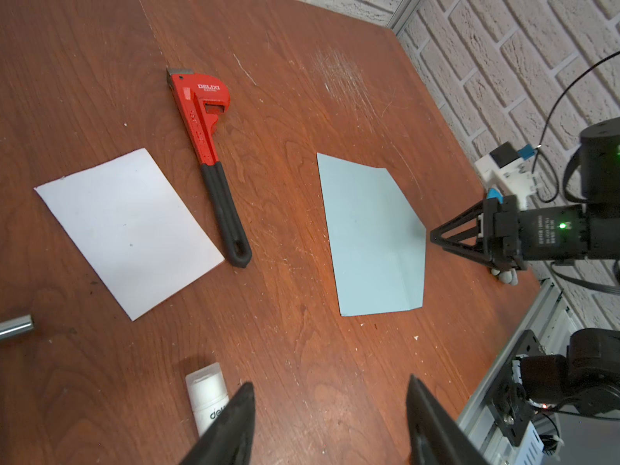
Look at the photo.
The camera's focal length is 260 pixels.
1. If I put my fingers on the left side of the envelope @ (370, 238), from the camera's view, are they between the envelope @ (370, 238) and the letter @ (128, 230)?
yes
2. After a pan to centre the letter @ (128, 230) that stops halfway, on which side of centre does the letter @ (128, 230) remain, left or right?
left
